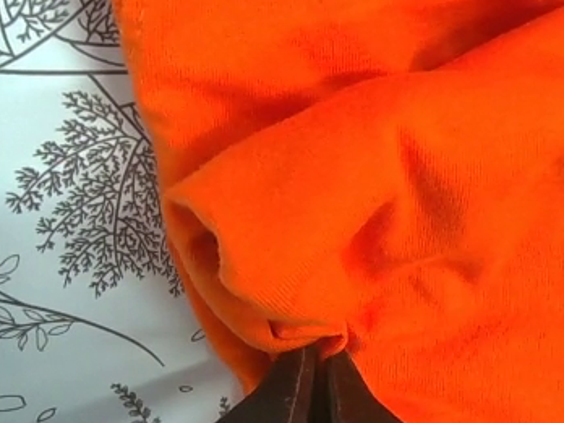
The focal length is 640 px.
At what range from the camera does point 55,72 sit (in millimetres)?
118

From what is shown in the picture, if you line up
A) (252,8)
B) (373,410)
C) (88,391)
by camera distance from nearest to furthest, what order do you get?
(373,410) < (252,8) < (88,391)

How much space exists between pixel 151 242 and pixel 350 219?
46mm

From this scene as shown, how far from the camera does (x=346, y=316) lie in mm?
130

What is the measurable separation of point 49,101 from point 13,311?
4.1cm

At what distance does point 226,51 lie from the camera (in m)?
0.117

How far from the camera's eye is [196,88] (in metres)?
0.118

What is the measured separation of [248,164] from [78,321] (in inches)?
2.06

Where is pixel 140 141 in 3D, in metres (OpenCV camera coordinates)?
(-0.027, -0.013, 0.128)

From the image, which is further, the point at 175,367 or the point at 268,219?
the point at 175,367

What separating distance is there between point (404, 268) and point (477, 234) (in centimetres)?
1.7

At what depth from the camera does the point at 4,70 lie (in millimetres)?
114

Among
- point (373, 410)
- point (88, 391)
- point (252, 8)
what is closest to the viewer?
point (373, 410)

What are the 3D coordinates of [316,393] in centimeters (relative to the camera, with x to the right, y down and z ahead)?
(0.6, 3.2, 11.0)

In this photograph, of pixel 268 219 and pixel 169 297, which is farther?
pixel 169 297

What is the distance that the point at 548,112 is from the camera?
0.120m

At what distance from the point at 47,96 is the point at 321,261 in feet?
0.186

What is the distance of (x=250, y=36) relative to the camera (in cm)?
11.9

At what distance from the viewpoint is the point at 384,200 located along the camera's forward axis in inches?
4.56

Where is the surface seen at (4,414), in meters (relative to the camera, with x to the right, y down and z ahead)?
(-0.057, 0.042, 0.130)

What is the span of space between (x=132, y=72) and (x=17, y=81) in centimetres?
2.0

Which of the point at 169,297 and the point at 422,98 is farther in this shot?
the point at 169,297

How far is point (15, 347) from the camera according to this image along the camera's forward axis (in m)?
0.128
